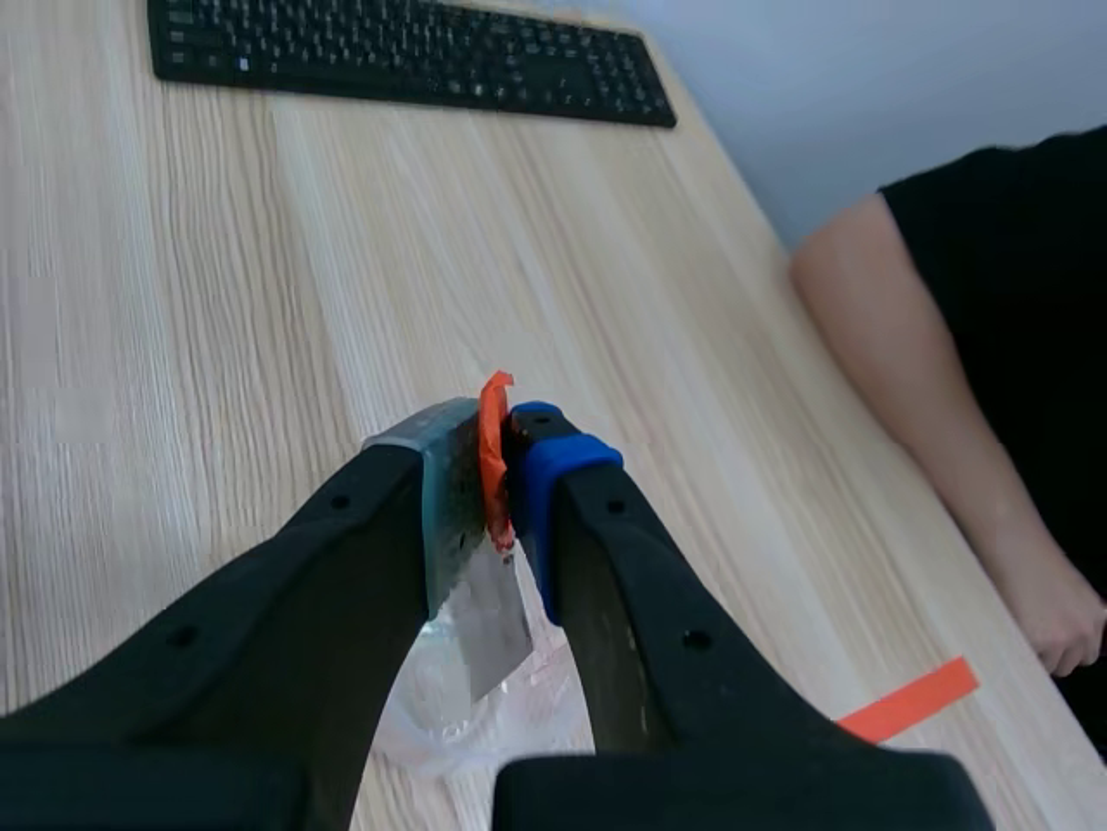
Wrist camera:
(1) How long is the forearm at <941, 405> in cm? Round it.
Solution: I'd put the forearm at <941, 405> at 29 cm.
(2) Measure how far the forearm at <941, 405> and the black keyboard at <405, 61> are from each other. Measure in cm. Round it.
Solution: The distance is about 48 cm.
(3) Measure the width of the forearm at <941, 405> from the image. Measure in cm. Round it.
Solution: I'd say 7 cm.
